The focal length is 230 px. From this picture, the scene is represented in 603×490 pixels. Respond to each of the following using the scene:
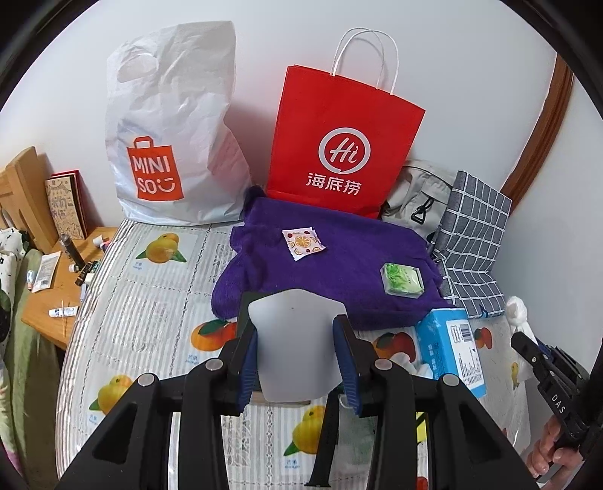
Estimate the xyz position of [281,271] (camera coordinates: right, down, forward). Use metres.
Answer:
(-0.025, 0.014, 0.356)

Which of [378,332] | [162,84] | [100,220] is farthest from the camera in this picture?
[100,220]

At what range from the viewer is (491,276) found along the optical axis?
0.468 metres

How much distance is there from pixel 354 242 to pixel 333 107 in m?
0.248

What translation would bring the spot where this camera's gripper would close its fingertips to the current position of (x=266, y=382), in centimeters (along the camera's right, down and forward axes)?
(-1.6, 2.7, -2.3)

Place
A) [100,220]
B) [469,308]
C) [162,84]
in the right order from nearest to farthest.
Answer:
1. [162,84]
2. [469,308]
3. [100,220]

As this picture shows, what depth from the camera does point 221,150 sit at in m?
0.279

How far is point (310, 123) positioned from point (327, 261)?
8.89 inches

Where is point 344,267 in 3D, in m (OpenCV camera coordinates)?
(0.079, 0.009, 0.388)

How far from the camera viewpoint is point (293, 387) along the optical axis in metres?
0.108

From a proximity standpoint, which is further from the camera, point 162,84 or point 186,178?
point 186,178

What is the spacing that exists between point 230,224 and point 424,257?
372mm

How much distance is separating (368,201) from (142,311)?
1.386 feet

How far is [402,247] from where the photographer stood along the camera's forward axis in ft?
1.437

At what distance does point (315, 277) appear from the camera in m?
0.361

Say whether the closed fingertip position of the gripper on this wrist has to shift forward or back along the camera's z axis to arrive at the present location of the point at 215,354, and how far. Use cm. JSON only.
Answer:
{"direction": "forward", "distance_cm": 12.8}

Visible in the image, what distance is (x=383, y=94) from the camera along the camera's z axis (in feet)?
0.861

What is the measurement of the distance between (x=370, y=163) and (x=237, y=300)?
0.991 feet

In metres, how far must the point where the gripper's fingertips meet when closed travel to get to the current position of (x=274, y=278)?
0.218

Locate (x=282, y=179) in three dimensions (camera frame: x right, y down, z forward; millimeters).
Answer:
(-27, -143, 387)

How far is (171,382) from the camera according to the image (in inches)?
2.71

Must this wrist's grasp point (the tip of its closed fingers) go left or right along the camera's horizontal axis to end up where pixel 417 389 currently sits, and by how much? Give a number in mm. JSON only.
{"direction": "right", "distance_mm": 43}

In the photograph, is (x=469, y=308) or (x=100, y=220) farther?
(x=100, y=220)

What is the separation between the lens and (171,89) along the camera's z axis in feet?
0.585

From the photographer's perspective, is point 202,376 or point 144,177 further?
point 144,177

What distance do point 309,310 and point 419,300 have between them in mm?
332

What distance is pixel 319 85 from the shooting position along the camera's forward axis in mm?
258
